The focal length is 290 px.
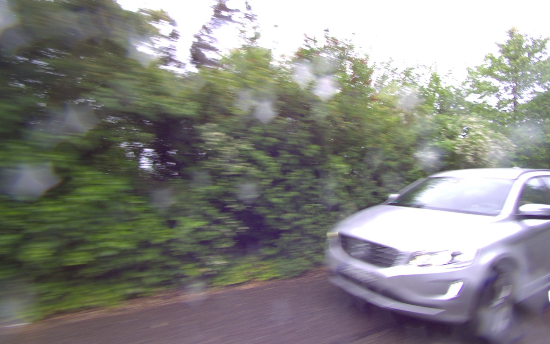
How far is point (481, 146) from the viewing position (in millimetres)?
5618

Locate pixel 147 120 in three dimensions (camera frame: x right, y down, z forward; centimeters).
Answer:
(-157, -60, 364)

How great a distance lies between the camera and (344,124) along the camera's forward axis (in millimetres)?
5532

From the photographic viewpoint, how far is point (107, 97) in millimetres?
3503

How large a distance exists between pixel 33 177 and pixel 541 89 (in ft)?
41.5

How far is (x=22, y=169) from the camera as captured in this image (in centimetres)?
309

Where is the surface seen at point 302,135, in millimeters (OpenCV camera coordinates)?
(440, -563, 4725)

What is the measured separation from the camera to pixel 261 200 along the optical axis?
448 cm

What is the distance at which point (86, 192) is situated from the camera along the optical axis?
11.3ft

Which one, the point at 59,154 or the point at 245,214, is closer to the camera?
the point at 59,154

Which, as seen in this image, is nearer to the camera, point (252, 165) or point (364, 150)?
point (252, 165)

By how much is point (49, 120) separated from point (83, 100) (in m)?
0.44

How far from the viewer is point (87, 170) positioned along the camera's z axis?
370 cm

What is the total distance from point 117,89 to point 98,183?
1092 mm

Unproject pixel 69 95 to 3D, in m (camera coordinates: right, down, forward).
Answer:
(-2.49, -0.89, 3.59)

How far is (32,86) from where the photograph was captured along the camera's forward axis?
3.24 metres

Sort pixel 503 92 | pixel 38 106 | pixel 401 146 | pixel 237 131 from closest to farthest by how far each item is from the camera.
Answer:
pixel 38 106, pixel 237 131, pixel 401 146, pixel 503 92

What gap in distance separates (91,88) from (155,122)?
780mm

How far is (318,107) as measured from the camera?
452 cm

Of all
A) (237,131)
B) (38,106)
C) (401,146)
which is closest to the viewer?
(38,106)

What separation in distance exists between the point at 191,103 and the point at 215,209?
1.55 metres

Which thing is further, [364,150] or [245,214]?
[364,150]

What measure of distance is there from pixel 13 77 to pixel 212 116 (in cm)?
223
